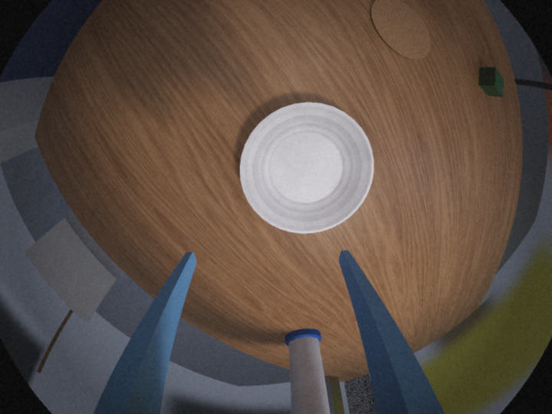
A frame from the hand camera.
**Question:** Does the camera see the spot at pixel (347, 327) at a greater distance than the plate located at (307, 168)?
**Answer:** Yes

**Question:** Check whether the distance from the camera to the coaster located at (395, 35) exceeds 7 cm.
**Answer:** Yes

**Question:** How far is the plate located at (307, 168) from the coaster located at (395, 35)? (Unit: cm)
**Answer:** About 21.5 cm

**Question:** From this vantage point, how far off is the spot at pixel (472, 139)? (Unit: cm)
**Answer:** About 18.4 cm

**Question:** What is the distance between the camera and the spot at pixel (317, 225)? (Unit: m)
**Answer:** About 0.225 m

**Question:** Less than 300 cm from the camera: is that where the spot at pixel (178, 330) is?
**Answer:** Yes

